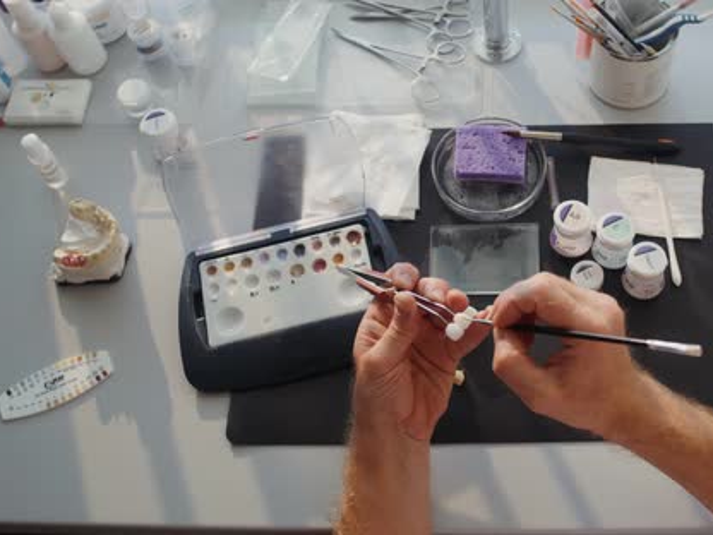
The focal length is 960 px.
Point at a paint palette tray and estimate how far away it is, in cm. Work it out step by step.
Location: (269, 252)
Endpoints: (252, 386), (287, 126)
Apparent size = √((287 - 252)² + (386 - 126)²) = 262 px
True size ≈ 22.2 cm
Distance = focal length × true size / apparent size = 960 × 22.2 / 262 = 81.3 cm
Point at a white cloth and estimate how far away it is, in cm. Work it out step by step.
Location: (645, 194)
Endpoints: (588, 179), (701, 210)
Apparent size = √((701 - 588)² + (210 - 179)²) = 117 px
True size ≈ 10.3 cm
Distance = focal length × true size / apparent size = 960 × 10.3 / 117 = 84.5 cm
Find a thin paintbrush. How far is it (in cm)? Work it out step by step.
Location: (609, 338)
Endpoints: (473, 321), (701, 350)
Apparent size = √((701 - 473)² + (350 - 321)²) = 230 px
True size ≈ 14.9 cm
Distance = focal length × true size / apparent size = 960 × 14.9 / 230 = 62.2 cm
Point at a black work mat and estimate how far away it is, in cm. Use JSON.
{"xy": [643, 319], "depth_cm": 78.4}
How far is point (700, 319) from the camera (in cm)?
78.4
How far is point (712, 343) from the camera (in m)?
0.775
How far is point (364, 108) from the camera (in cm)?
91.6
